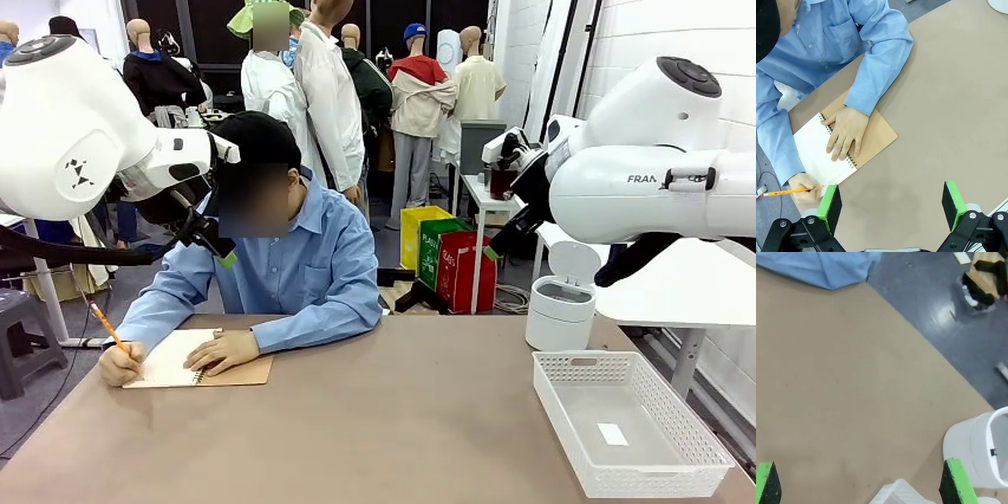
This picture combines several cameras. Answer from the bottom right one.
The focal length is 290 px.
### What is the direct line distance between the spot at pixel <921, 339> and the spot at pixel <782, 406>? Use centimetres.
approx. 31.2 centimetres

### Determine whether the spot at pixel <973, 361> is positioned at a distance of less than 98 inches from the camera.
yes

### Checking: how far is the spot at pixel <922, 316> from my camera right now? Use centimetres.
approx. 175.5 centimetres

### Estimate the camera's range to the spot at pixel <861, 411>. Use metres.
approx. 0.511 metres

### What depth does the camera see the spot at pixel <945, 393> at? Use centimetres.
approx. 58.0 centimetres

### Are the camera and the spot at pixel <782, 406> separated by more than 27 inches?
no

